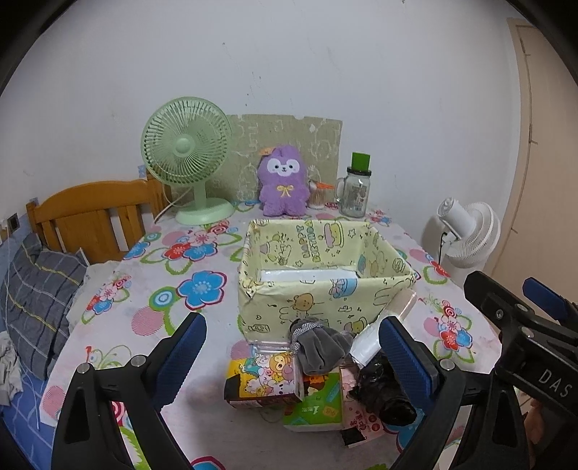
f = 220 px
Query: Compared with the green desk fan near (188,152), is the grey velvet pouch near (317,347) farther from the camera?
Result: No
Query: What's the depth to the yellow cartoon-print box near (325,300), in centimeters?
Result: 21.4
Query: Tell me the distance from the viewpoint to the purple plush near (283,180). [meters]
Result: 0.570
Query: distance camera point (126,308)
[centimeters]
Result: 27.0
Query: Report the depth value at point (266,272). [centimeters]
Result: 36.0
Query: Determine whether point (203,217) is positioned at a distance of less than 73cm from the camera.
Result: Yes
